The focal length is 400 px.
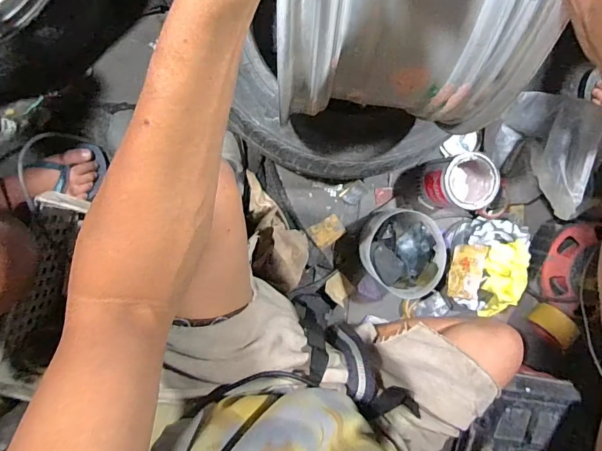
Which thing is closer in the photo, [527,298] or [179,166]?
[179,166]

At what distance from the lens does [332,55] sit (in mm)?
381

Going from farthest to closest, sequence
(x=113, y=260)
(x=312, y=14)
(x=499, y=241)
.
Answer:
(x=499, y=241) → (x=312, y=14) → (x=113, y=260)

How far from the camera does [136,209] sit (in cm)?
24.7

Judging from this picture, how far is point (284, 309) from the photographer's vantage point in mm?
546

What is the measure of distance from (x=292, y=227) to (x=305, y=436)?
1.675 feet

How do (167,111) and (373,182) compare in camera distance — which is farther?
(373,182)

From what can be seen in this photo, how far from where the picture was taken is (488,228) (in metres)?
0.829

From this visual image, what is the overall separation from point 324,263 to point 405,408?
0.330 m

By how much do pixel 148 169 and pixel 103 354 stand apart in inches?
4.73

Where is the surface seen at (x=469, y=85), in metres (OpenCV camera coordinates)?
(0.175, -0.145, 0.412)

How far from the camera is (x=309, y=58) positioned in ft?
1.243

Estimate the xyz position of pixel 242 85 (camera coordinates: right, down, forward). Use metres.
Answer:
(-0.094, -0.223, 0.631)

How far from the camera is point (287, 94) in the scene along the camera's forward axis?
423 mm

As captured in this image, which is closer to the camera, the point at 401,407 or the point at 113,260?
the point at 113,260

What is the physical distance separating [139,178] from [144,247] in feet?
0.157

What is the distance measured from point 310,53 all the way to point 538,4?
7.80 inches

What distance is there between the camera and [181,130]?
233 millimetres

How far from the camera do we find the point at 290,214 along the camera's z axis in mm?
805

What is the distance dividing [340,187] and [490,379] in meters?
0.434

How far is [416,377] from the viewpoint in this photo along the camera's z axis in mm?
591

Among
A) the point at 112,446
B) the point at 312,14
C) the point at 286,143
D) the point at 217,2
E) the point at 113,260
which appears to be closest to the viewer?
the point at 217,2

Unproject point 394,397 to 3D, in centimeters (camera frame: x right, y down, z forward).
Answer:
(12.5, 22.9, 52.8)
